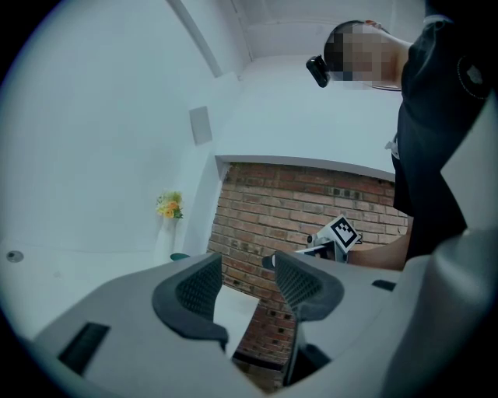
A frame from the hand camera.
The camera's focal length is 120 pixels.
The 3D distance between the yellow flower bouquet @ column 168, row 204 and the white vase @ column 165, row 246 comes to 204 mm.
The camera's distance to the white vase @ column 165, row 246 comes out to 444 mm.
